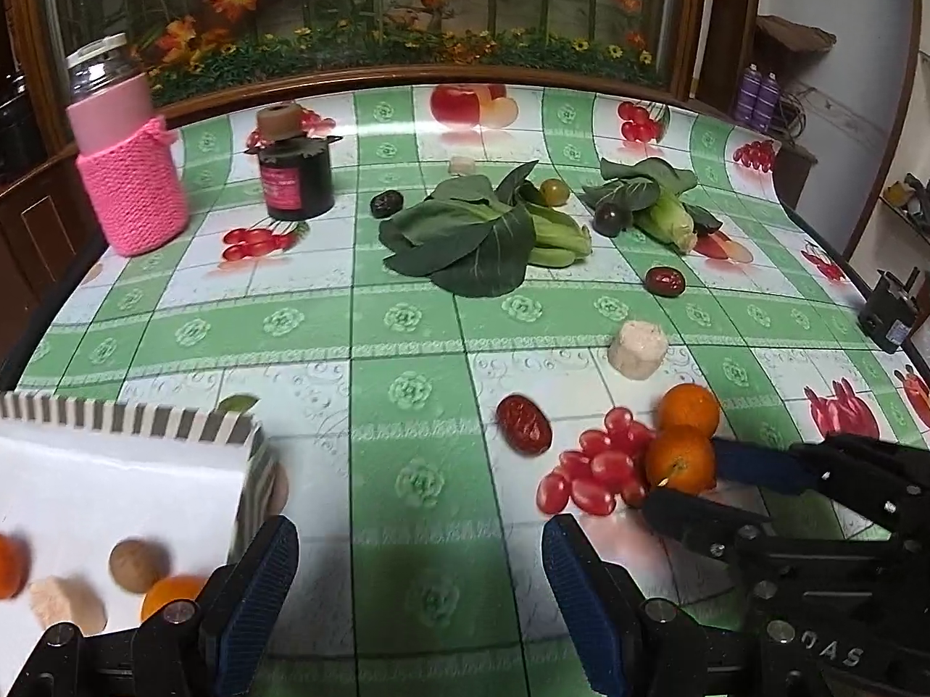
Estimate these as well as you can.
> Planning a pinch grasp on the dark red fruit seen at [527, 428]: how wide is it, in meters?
To fit around the dark red fruit seen at [527, 428], the fingers should spread 0.019 m.
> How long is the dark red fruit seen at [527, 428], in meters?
Lengthwise, the dark red fruit seen at [527, 428] comes in at around 0.028 m.
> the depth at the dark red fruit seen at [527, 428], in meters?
The range from the camera to the dark red fruit seen at [527, 428] is 0.180 m.
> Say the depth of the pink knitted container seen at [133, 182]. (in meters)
The pink knitted container seen at [133, 182] has a depth from the camera of 0.252 m.
